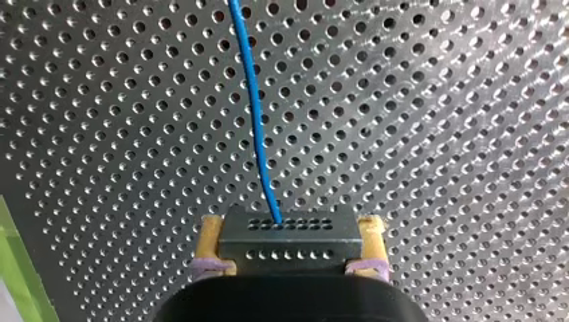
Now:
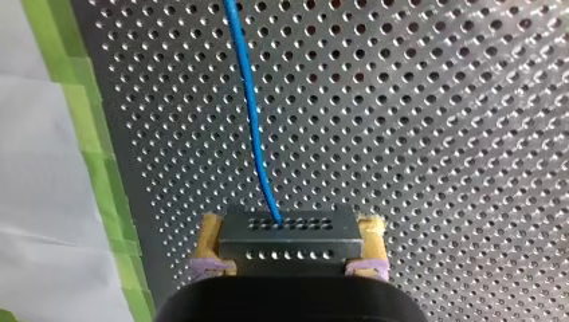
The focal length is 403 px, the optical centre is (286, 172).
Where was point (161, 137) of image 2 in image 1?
[66, 204]
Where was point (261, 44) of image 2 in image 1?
[156, 96]
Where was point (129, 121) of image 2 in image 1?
[27, 191]
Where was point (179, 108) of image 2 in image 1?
[80, 170]
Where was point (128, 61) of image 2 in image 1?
[16, 126]
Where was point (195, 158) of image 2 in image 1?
[106, 223]
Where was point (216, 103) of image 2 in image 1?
[119, 162]
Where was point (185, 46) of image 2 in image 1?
[77, 104]
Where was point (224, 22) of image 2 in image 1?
[114, 76]
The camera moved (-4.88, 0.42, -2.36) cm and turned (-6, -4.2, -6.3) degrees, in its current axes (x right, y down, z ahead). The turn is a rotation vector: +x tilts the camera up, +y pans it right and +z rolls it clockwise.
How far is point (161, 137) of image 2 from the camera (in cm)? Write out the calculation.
In image 1: (66, 204)
Lens distortion: small
Corrected for the turn = (66, 204) rotated by (6, 4.2, 6.3) degrees = (103, 140)
Disparity in x = 103 - 161 = -58 px
Pixels from centre = 103 - 286 = -183 px
Depth = (focal length * move right - pixels from centre * move ahead) / disparity = (403 * (-4.88) - (-183) * (-2.36)) / (-58) = (-1966.64 - 431.88) / (-58) = -2398.52 / (-58) = 41.4 cm
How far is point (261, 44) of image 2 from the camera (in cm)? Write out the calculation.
In image 1: (156, 96)
Lens distortion: small
Corrected for the turn = (156, 96) rotated by (6, 4.2, 6.3) degrees = (196, 41)
Disparity in x = 196 - 261 = -65 px
Pixels from centre = 196 - 286 = -90 px
Depth = (focal length * move right - pixels from centre * move ahead) / disparity = (403 * (-4.88) - (-90) * (-2.36)) / (-65) = (-1966.64 - 212.4) / (-65) = -2179.04 / (-65) = 33.5 cm
